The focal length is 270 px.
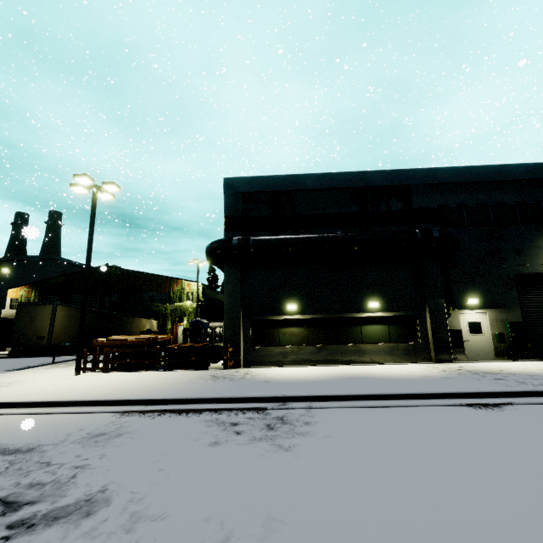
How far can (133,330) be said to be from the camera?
1065 inches

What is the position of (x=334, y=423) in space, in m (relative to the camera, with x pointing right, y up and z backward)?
(1.53, -3.68, -6.57)

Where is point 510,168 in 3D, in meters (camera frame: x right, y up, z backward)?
(13.91, 6.00, -15.81)

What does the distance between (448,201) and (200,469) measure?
17737 mm

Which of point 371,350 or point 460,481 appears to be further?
point 371,350

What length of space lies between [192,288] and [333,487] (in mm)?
30937

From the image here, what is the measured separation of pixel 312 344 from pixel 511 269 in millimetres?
11743

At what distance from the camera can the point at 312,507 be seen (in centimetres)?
362

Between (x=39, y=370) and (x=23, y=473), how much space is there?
44.3ft

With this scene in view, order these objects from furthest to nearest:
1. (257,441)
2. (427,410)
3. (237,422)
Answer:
(427,410) → (237,422) → (257,441)

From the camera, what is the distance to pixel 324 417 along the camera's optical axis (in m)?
7.07

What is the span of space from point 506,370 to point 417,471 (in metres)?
9.89

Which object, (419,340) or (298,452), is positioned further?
(419,340)

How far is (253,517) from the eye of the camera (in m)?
3.47

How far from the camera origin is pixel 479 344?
1440 cm

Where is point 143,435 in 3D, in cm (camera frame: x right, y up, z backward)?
(-292, -376, -622)

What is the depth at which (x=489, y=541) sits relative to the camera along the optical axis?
2.99 m

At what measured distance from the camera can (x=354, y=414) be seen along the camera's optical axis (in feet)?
23.6

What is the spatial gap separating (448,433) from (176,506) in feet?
18.0

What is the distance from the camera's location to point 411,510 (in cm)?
351

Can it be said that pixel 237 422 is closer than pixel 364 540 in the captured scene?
No

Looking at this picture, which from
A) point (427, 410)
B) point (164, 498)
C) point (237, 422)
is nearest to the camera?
point (164, 498)

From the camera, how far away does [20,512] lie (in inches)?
146
